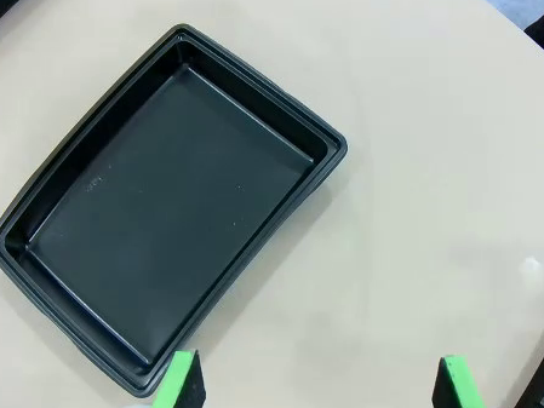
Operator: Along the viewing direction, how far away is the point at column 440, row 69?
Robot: The point at column 440, row 69 lies at roughly 30.7 cm from the camera.
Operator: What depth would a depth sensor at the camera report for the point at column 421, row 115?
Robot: From the lens, the point at column 421, row 115 is about 29.6 cm away.
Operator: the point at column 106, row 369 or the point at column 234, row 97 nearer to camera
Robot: Of the point at column 106, row 369 and the point at column 234, row 97, nearest the camera position is the point at column 106, row 369.
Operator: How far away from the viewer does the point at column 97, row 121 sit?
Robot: Judging by eye, the point at column 97, row 121 is 25.2 cm from the camera.
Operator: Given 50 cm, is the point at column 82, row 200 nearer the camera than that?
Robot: yes
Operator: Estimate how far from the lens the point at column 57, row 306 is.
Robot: From the lens, the point at column 57, row 306 is about 22.4 cm away.
